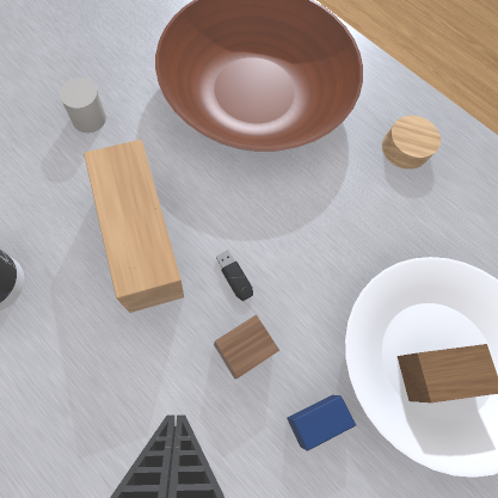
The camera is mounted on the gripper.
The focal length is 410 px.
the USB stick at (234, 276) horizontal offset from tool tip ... Right by 3.8 cm
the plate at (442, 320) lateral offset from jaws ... Right by 20.9 cm
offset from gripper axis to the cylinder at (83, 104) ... Left by 9.2 cm, up by 13.3 cm
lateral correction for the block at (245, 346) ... Right
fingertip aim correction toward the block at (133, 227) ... Left by 3.9 cm, up by 4.2 cm
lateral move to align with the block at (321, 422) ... Right by 9.5 cm
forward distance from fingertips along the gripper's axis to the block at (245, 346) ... 13.3 cm
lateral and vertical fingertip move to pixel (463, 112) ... Right by 27.7 cm, up by 12.8 cm
